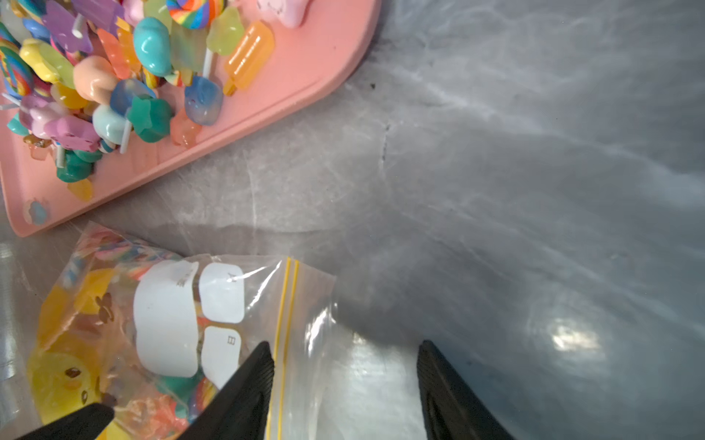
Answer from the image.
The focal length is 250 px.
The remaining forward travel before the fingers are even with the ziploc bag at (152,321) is 1.8 cm.
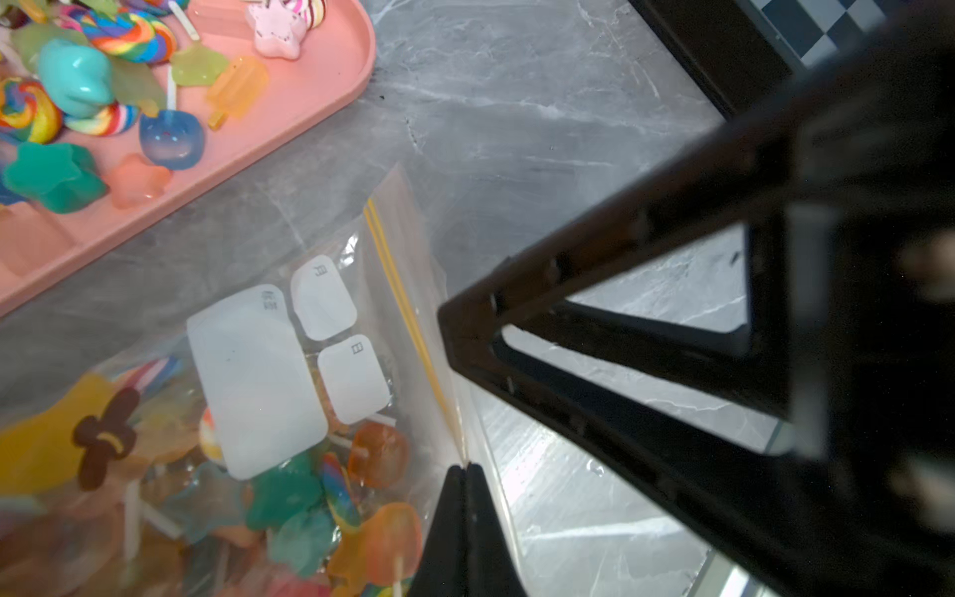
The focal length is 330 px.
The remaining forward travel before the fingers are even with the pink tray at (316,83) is 11.7 cm.
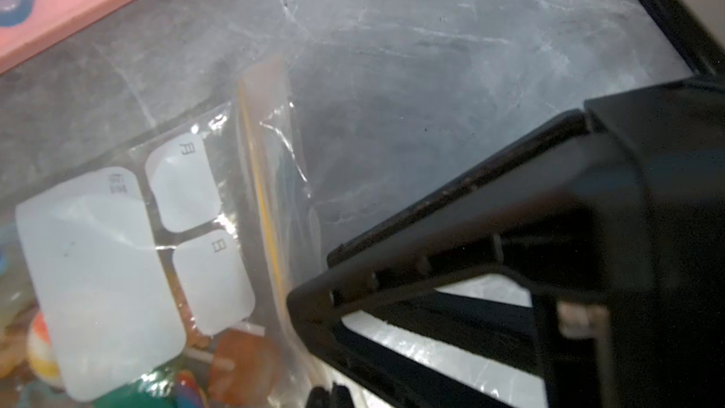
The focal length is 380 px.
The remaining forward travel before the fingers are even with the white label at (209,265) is 2.8 cm.
